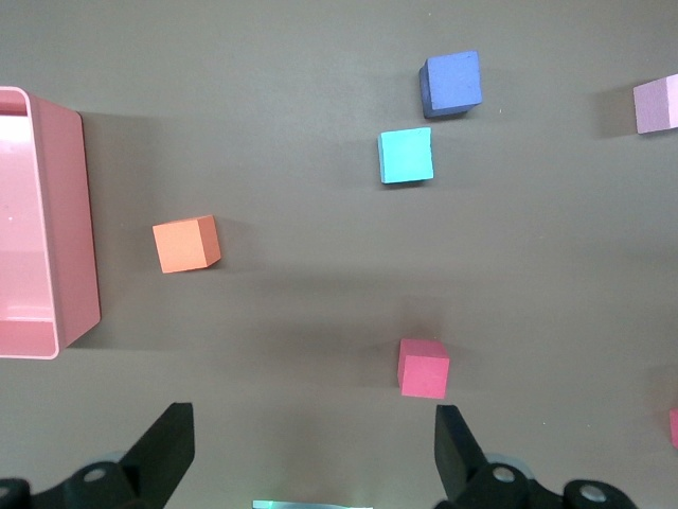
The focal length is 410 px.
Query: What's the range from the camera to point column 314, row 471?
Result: 63.9 centimetres
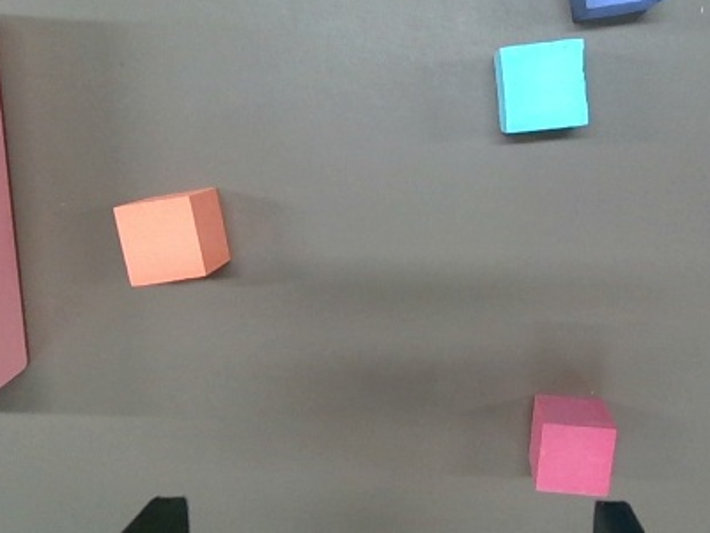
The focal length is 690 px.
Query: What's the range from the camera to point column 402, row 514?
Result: 61.6 centimetres
